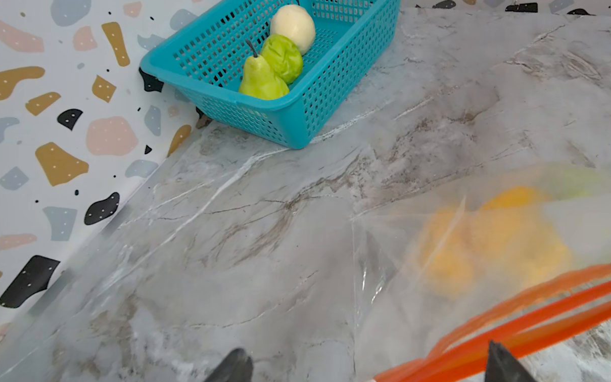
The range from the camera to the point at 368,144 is 44 cm.
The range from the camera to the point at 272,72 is 47 cm.
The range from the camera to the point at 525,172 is 35 cm.
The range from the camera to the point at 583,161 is 33 cm.
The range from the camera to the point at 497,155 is 37 cm.
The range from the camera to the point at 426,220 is 35 cm.
